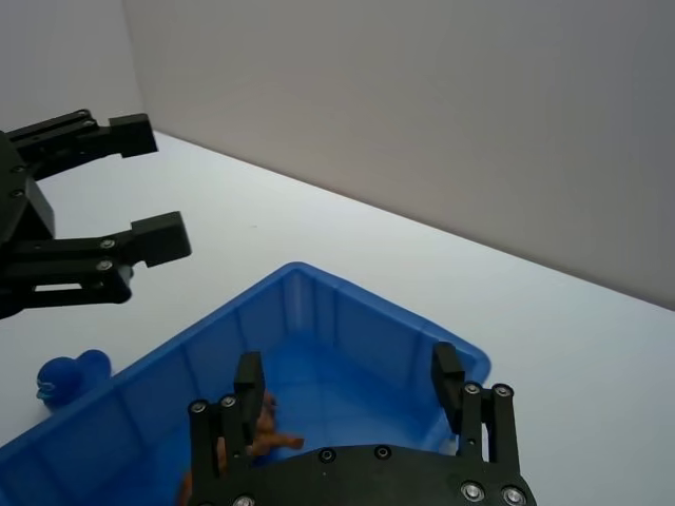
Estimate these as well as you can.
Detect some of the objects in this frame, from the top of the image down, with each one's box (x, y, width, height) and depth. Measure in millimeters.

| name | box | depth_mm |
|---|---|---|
| blue plastic bin | [0, 264, 490, 242] | 346 |
| blue rubber duck | [37, 349, 75, 61] | 292 |
| brown toy animal | [176, 391, 128, 115] | 279 |

